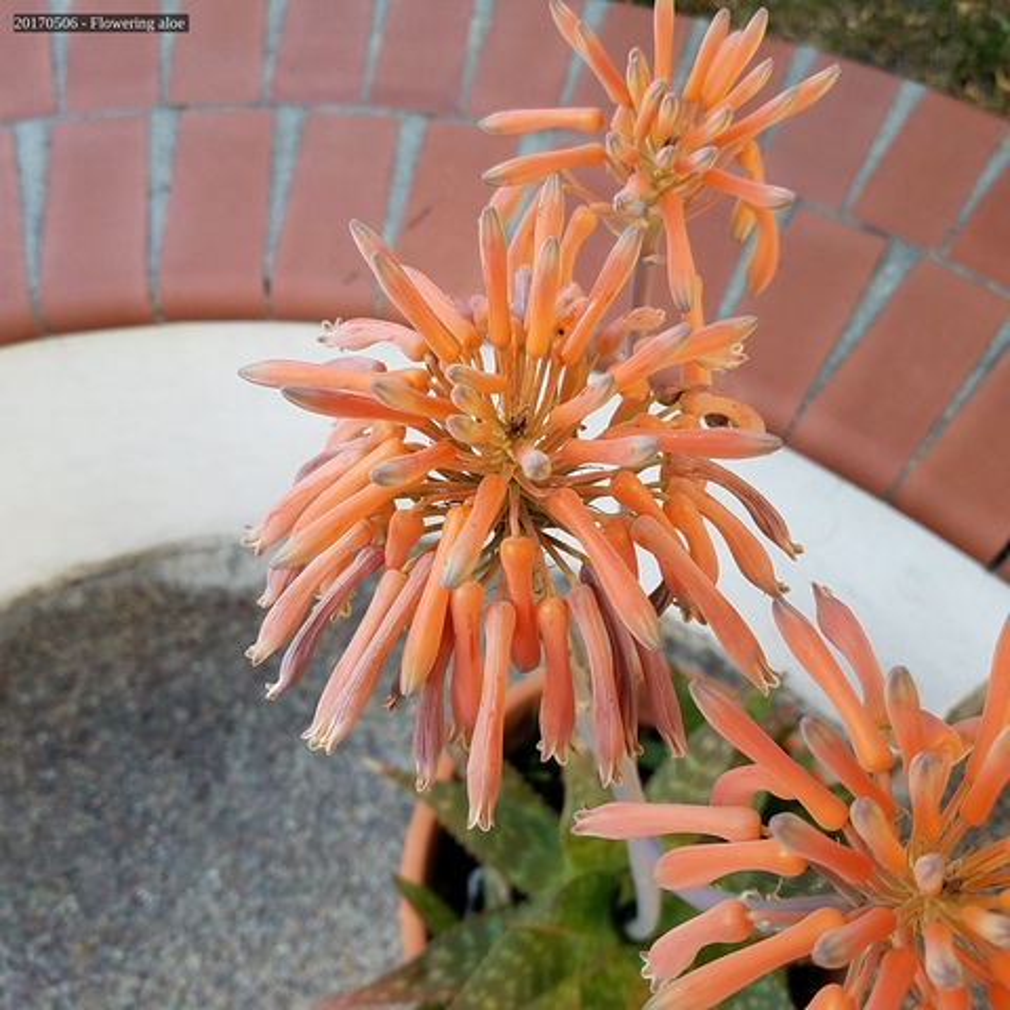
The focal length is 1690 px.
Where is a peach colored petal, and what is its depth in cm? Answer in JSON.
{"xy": [491, 718], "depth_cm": 27.7}
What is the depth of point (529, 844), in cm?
39.4
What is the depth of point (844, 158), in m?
0.443
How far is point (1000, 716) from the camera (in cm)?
27.2
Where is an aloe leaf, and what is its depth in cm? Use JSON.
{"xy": [508, 834], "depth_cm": 39.2}
